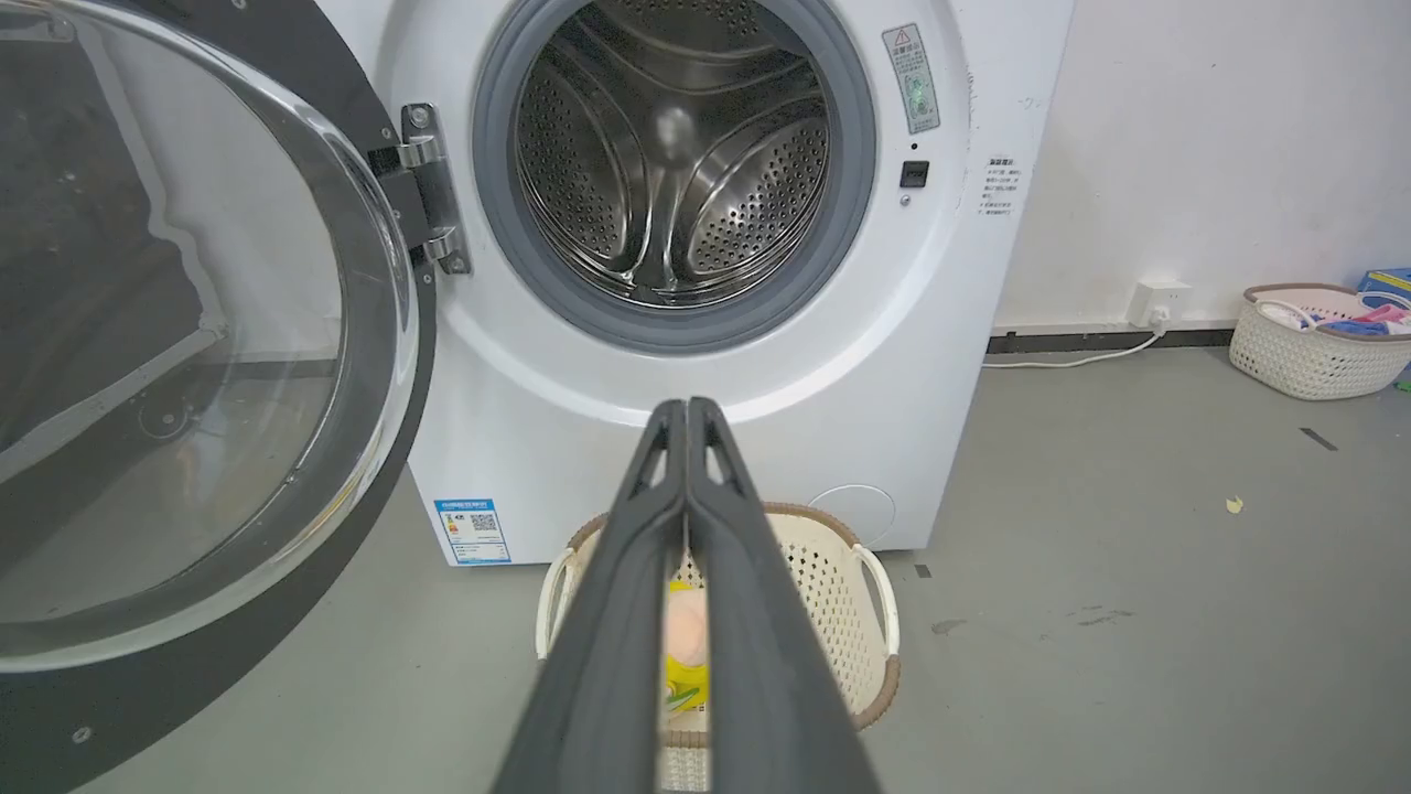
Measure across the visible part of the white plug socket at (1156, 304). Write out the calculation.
Actual size: about 10.2 cm
Opposite edges: (1130, 304), (1184, 304)
Size in pixels = 1184 - 1130 = 54 px
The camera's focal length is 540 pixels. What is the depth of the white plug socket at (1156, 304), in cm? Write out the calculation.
Distance from the camera = focal length * actual size / size in pixels = 540 * 10.2 / 54 = 102.0 cm
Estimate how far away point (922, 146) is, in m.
0.447
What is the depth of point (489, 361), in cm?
52.6
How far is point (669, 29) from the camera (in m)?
0.698
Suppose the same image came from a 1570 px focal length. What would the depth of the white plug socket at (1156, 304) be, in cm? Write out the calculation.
Distance from the camera = focal length * actual size / size in pixels = 1570 * 10.2 / 54 = 296.6 cm
